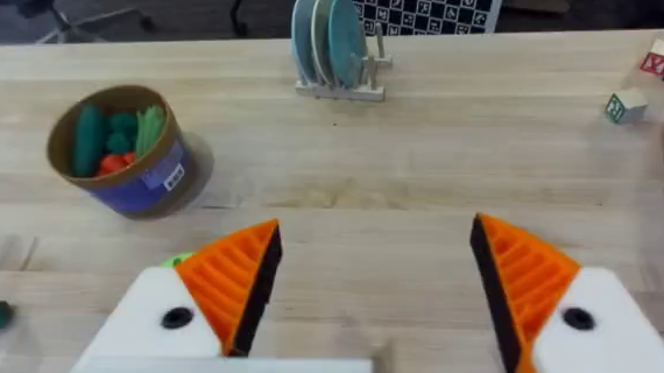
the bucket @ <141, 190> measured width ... 16 centimetres
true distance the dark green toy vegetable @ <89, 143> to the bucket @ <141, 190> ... 9 centimetres
